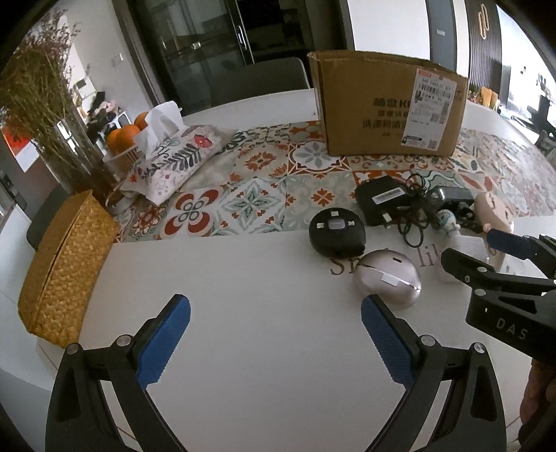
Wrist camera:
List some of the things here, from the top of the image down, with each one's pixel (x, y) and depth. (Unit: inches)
- grey chair: [271, 76], 23.6 in
- cardboard box: [368, 103], 8.6 in
- orange fruit: [139, 121], 15.8 in
- orange fruit: [111, 139], 16.7 in
- orange fruit: [124, 140], 14.5 in
- black power adapter: [439, 198], 7.0 in
- black power adapter: [381, 200], 7.8 in
- black computer mouse: [338, 232], 7.5 in
- pink computer mouse: [390, 274], 6.0 in

